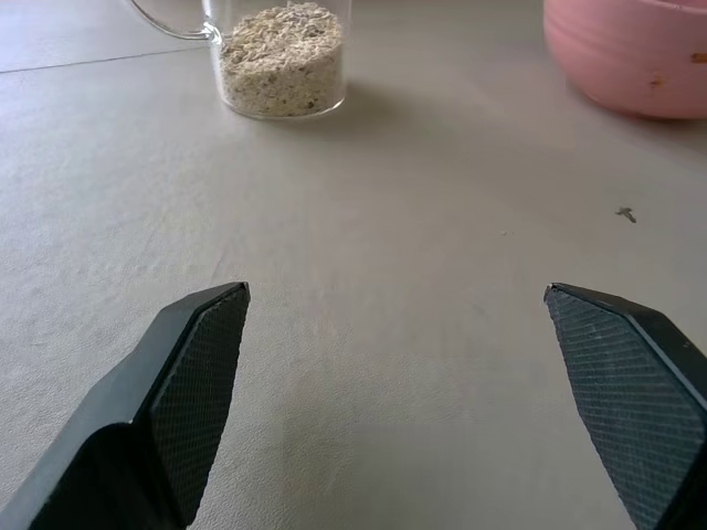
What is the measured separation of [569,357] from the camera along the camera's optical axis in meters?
0.093

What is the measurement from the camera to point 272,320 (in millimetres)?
127

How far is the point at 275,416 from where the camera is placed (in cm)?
10.7

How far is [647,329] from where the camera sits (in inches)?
2.79

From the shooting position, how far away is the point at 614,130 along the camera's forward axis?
21.1 cm

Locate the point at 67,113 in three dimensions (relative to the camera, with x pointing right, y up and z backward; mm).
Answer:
(-131, 72, -194)

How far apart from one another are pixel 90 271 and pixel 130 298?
1.9 centimetres

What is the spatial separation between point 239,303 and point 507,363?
0.246ft

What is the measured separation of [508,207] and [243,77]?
0.129 m

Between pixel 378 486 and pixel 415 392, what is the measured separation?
0.026 m

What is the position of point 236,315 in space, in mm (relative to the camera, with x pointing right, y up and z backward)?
(-27, -11, -101)

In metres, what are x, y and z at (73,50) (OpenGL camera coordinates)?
(-0.154, 0.121, -0.233)

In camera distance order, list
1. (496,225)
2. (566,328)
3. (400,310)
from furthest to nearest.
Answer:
(496,225) > (400,310) > (566,328)

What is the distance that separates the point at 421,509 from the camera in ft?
0.311

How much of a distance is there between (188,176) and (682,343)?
0.534 feet

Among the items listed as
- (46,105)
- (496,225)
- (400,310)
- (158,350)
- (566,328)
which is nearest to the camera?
(158,350)

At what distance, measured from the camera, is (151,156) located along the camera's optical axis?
17.7cm

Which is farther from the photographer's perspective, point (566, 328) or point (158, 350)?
point (566, 328)

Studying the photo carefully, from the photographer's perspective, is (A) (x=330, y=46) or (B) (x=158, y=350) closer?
(B) (x=158, y=350)

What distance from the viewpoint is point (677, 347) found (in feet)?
0.219

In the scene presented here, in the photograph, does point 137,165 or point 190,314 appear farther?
point 137,165

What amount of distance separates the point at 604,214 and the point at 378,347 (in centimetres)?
11.0

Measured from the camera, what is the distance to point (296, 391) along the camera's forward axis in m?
0.113
